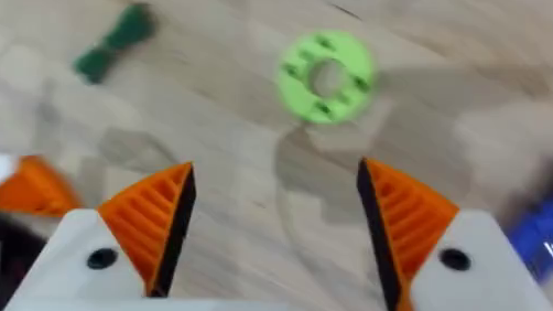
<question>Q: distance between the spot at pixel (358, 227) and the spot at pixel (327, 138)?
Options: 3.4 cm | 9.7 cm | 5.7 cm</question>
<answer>9.7 cm</answer>
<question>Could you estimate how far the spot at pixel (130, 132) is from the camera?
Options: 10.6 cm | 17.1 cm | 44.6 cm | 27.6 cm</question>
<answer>44.6 cm</answer>
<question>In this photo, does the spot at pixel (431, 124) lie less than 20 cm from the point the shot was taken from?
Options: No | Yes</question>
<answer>No</answer>
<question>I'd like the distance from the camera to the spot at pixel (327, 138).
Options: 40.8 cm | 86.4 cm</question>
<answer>40.8 cm</answer>
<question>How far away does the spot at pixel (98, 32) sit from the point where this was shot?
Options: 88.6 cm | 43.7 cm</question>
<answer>43.7 cm</answer>
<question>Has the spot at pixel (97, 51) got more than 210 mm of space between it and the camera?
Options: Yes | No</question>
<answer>Yes</answer>
